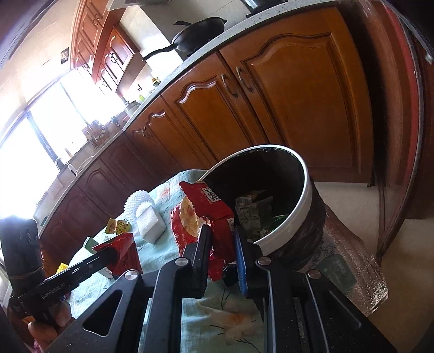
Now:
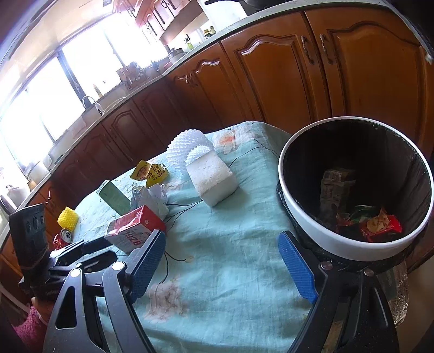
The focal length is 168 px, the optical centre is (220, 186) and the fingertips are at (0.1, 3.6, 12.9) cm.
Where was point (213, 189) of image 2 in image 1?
[149, 232]
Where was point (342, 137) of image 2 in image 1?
[241, 169]
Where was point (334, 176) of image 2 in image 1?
[245, 200]
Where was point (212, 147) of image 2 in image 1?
[152, 202]
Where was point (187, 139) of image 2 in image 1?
[134, 200]
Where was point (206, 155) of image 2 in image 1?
[146, 209]
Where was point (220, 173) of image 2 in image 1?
[152, 221]
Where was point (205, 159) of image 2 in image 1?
[145, 213]
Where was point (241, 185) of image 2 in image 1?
[168, 226]
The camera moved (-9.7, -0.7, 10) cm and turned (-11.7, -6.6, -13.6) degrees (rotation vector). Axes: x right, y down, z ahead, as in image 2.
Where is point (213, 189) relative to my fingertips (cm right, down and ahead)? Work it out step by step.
Same point in image 1: (149, 232)
Lens distortion: too large to triangulate
Depth ≈ 19.9 cm
Right of the camera = (x - centre x) · depth / focal length = (213 - 220) · 19.9 / 168 = -0.8 cm
Down from the camera = (y - centre y) · depth / focal length = (189 - 186) · 19.9 / 168 = 0.4 cm
Offset = (right, down, depth) - fingertips = (-0.8, 0.4, 19.9) - (0.1, 3.6, 12.9) = (-0.9, -3.2, 7.0) cm
Between the fingers? no
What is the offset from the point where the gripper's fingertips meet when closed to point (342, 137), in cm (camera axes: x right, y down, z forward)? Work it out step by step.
Same point in image 1: (241, 169)
Lens distortion: too large to triangulate
Depth ≈ 20.2 cm
Right of the camera ≈ 18.9 cm
Down from the camera ≈ -7.6 cm
Offset = (right, down, depth) - fingertips = (18.9, -7.6, 20.2) - (0.1, 3.6, 12.9) = (18.8, -11.2, 7.3) cm
Between the fingers? no
